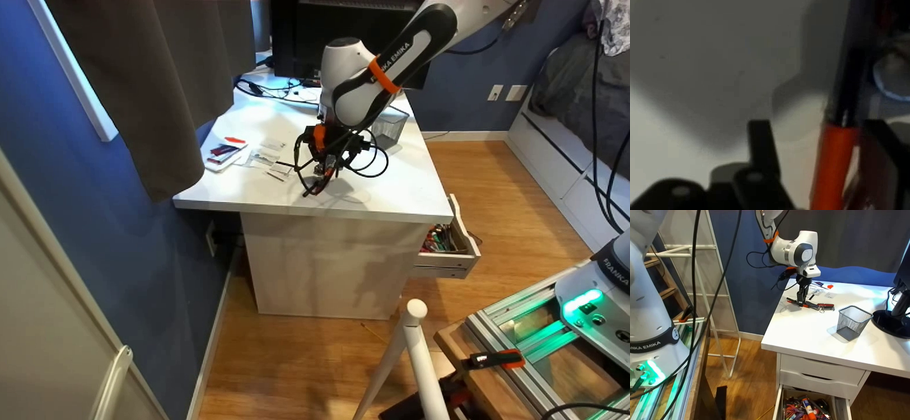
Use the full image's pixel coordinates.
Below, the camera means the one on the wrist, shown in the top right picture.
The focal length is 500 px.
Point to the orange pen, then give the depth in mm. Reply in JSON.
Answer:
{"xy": [834, 169], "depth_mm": 180}

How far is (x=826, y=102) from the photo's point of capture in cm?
18.2

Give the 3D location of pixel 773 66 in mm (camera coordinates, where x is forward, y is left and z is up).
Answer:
(174, -1, 13)

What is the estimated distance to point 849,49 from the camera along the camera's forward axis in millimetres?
168

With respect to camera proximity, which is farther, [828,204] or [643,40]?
[828,204]

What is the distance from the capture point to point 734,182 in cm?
12.5

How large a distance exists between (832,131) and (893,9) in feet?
0.148

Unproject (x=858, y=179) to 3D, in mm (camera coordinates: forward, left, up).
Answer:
(190, -32, -28)

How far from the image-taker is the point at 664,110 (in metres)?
0.176

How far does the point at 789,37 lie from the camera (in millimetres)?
170

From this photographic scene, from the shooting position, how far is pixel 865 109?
180mm

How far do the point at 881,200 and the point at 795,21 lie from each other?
63 mm

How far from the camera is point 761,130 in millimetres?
158

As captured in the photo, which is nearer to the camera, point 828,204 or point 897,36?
point 897,36

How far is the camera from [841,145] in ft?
0.580

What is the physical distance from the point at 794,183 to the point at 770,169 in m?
0.064

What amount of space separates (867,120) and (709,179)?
6.3cm
